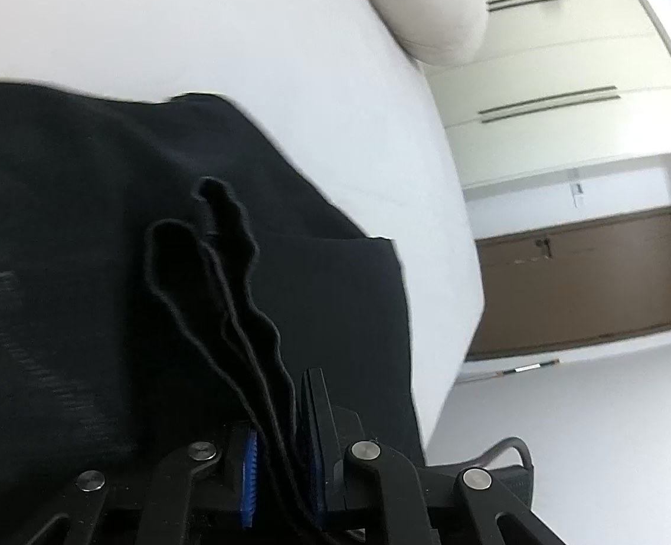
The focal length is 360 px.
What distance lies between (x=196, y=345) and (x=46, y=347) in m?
0.047

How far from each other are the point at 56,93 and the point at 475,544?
0.168m

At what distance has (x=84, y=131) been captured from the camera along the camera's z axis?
95 mm

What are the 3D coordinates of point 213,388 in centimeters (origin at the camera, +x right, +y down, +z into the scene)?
(-3.7, 3.6, 10.3)

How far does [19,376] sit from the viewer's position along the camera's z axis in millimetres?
67

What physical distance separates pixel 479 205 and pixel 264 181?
2.355 meters

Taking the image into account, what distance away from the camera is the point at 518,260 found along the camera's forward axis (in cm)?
205.9

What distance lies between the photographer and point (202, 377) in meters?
0.103

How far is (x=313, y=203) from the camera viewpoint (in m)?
0.214

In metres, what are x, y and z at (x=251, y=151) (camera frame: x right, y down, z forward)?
(-0.042, -0.063, 0.178)

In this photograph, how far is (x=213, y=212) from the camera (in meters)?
0.125

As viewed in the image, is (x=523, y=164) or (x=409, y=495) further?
(x=523, y=164)

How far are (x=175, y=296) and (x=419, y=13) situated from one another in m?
1.070

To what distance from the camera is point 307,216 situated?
8.13 inches

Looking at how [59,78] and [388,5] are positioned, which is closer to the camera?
[59,78]

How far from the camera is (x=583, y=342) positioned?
5.576ft

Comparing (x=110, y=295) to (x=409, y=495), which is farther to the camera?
(x=110, y=295)
